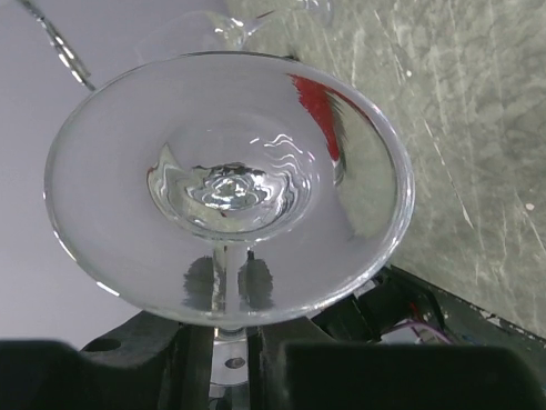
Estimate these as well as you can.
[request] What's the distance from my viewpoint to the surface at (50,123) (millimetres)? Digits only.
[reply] 848
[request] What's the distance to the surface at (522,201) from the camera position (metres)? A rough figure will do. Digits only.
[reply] 0.32
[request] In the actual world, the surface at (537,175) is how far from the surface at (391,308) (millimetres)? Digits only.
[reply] 397
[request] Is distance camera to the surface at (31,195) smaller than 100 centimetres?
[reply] yes
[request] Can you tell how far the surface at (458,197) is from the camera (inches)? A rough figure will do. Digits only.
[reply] 16
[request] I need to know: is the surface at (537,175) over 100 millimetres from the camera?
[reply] yes
